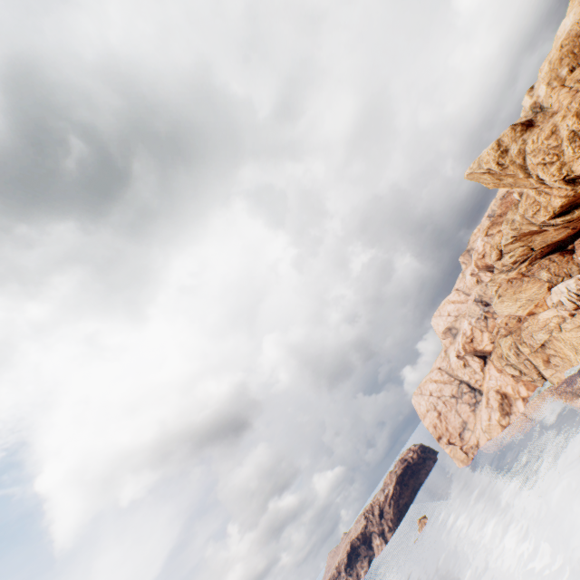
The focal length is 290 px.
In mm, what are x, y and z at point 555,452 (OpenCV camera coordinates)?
(56301, 34550, 61594)

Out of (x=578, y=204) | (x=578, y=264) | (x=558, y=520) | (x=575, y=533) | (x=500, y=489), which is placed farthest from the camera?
(x=578, y=264)

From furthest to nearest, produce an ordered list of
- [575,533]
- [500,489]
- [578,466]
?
[500,489] > [578,466] > [575,533]

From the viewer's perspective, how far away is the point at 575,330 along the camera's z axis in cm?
7825

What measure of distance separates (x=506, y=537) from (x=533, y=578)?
14.7 metres

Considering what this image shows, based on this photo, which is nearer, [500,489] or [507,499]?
[507,499]

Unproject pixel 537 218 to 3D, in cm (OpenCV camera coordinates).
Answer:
(5887, -1690, 6888)

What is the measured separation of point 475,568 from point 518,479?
2148 cm

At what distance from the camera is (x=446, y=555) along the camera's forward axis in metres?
77.8

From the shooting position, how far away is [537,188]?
62.6m

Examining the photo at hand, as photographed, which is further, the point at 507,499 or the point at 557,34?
the point at 507,499

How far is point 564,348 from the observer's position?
262 ft

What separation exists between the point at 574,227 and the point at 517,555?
240 ft

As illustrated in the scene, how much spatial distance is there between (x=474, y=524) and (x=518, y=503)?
1884 centimetres

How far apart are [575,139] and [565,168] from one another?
14.0 ft

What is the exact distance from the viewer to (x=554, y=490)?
178 ft

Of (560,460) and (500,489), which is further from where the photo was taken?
(500,489)

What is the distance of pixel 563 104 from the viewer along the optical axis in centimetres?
4944

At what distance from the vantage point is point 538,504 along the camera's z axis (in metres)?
55.8

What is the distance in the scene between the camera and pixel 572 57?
50312mm

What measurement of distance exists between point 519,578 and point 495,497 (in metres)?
28.2

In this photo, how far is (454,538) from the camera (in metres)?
79.4

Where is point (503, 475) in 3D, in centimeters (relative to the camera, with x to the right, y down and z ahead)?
(5630, 4889, 7650)
